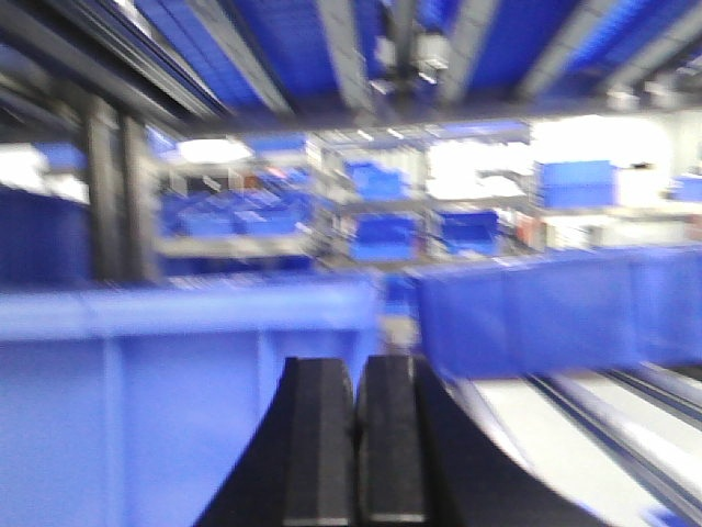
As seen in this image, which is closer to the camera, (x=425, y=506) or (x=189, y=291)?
(x=425, y=506)

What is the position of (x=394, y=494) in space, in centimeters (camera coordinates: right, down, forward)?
(0.6, 3.5, 7.7)

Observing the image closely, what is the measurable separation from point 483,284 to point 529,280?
2.57 inches

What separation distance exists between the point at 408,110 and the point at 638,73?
397mm

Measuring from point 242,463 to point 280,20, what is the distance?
2.529 ft

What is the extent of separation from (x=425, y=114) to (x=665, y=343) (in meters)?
0.574

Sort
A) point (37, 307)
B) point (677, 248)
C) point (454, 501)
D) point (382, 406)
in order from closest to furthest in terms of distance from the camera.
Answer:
point (454, 501)
point (382, 406)
point (37, 307)
point (677, 248)

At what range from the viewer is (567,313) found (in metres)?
0.786

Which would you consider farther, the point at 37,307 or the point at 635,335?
the point at 635,335

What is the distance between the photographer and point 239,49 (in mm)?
772

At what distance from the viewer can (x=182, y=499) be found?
24.4cm

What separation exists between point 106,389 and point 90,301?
1.67 inches

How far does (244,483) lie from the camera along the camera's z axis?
3.00 inches

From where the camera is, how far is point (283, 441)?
86 millimetres

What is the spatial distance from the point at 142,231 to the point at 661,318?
84.7 centimetres

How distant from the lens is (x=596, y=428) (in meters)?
0.630

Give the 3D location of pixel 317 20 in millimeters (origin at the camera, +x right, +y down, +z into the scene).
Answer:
(-47, -311, 762)

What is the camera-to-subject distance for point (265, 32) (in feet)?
2.634

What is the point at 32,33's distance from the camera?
2.071 ft

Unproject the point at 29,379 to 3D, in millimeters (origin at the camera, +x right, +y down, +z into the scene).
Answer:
(-157, 67, 267)

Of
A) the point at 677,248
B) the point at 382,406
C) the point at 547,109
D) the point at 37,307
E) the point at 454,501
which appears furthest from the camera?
the point at 547,109

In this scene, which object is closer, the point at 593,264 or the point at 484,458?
the point at 484,458

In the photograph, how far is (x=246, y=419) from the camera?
24.3cm
